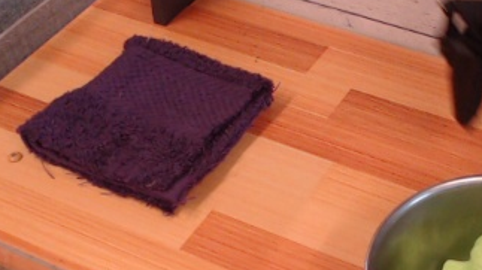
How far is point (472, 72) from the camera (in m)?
0.448
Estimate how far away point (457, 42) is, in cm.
44.2
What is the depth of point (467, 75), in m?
0.450
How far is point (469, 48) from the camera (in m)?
0.440
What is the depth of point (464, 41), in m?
0.442
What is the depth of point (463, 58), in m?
0.445
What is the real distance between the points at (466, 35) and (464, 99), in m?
0.034
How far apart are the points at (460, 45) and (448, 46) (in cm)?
1.5
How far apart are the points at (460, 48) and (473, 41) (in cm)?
0.8
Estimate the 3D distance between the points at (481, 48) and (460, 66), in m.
0.013
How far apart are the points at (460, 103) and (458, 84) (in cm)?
1.3
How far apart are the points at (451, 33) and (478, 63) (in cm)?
2.2
